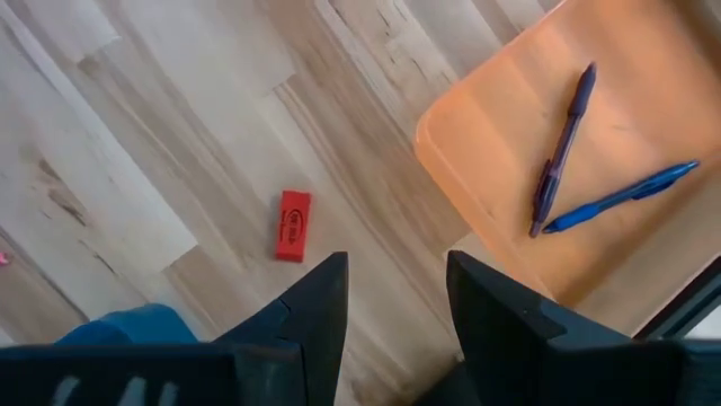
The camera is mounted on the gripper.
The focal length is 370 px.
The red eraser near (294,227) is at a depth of 25.4 centimeters.
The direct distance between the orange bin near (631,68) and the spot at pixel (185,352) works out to 36.4 centimeters.
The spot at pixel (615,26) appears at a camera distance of 28.7 centimeters.
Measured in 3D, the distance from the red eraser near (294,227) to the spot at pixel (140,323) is 10.5 centimeters.
